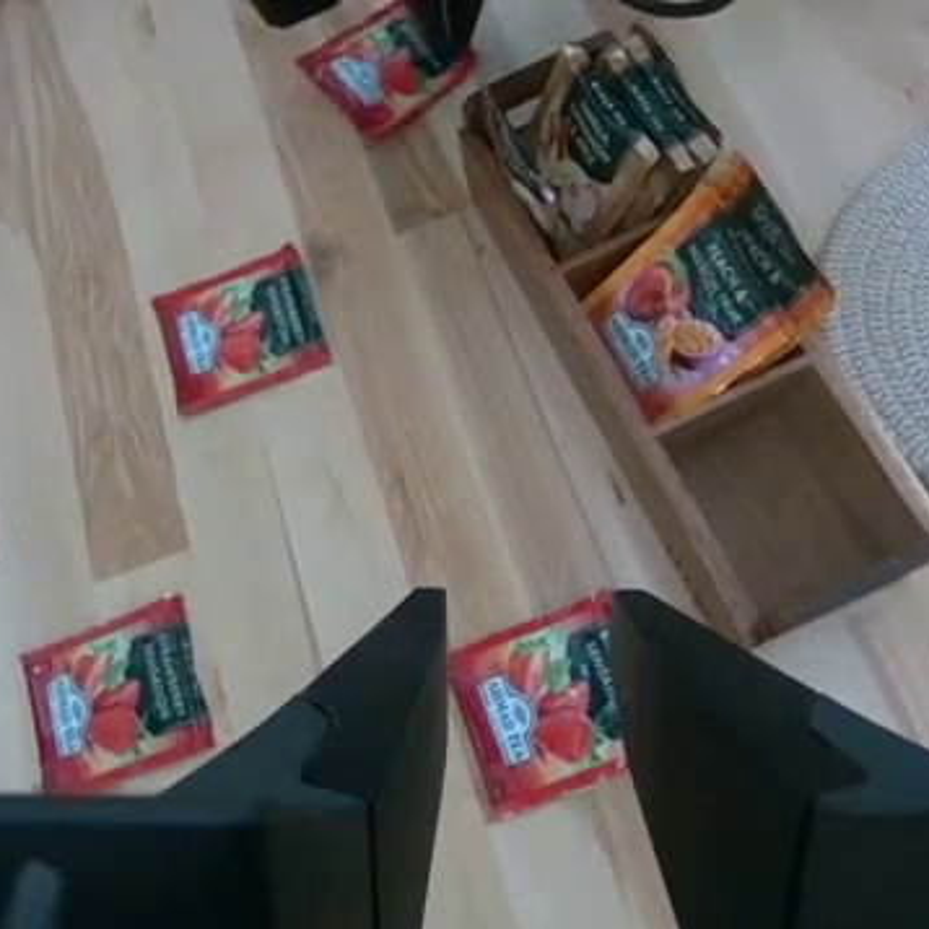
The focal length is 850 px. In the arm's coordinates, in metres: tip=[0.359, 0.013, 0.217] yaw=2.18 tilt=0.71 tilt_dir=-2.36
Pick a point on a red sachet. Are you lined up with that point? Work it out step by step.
Red sachet: at (530, 701)
Going straight down, the gripper lands at: (562, 716)
Gap right in the image ~ -0.012 m
Gap up in the image ~ 0.006 m
Image right, in the arm's axes = (cos(yaw), sin(yaw)) = (cos(2.18), sin(2.18)) = (-0.572, 0.820)
Image up, in the arm's axes = (-sin(yaw), cos(yaw)) = (-0.820, -0.572)
Move = gap right * image right + gap up * image up = -0.012 * (-0.572, 0.820) + 0.006 * (-0.820, -0.572) = (0.002, -0.013) m
New position = tip + move = (0.359, 0.013) + (0.002, -0.013) = (0.361, 0.000) m
Length of the move = sqrt(0.002**2 + (-0.013)**2) = 0.013 m
Lined up (within 0.02 m)? 0.013 < 0.02, so yes
